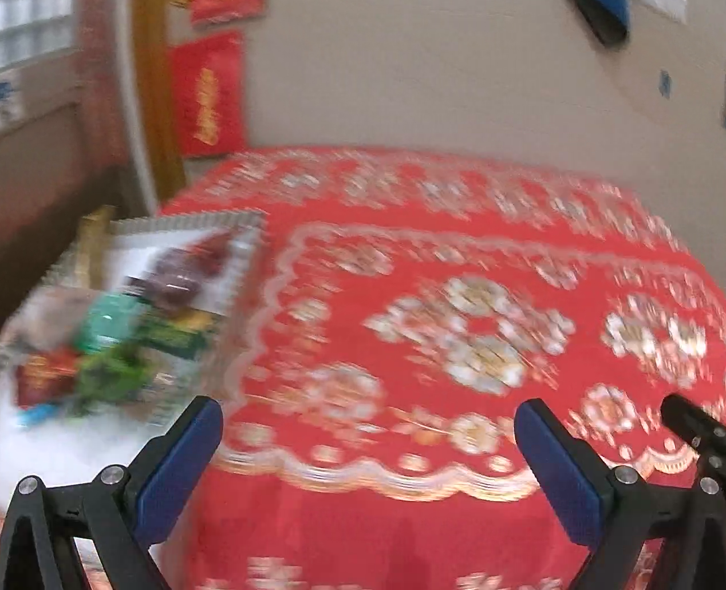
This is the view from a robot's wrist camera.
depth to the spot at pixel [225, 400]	0.210m
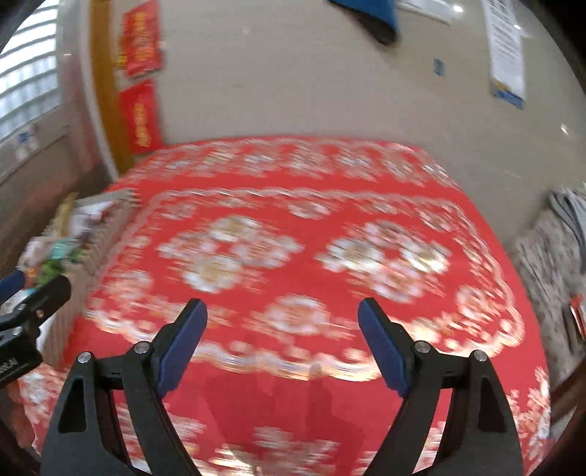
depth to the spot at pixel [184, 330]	0.081m
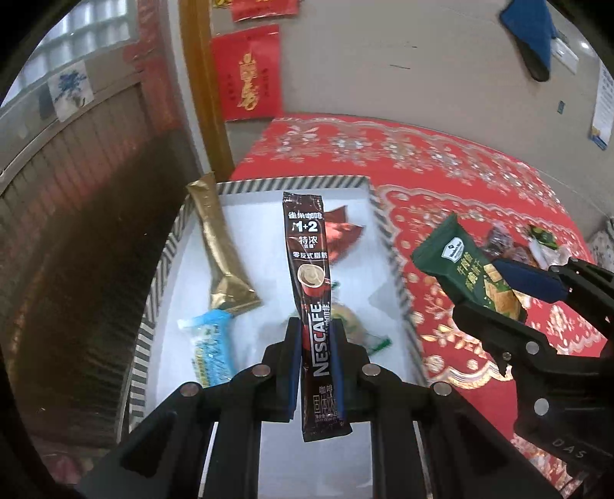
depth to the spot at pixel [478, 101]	0.392m
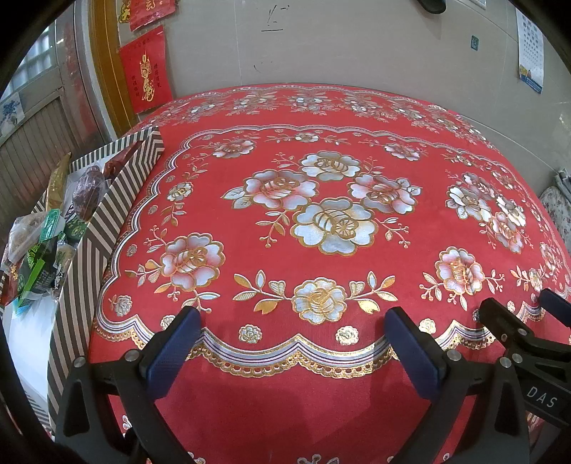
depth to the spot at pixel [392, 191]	0.178m
